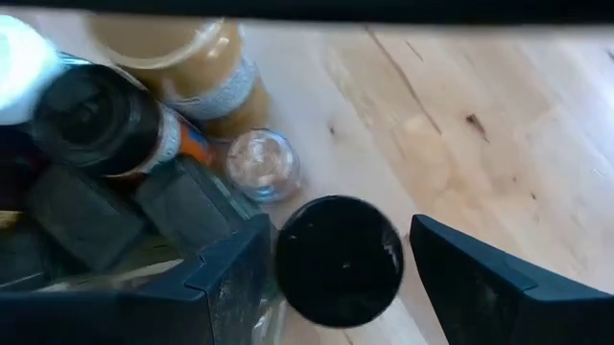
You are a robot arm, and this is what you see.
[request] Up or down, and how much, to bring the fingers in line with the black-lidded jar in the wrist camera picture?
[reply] down 0.8 cm
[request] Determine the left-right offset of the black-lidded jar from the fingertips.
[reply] left 0.2 cm
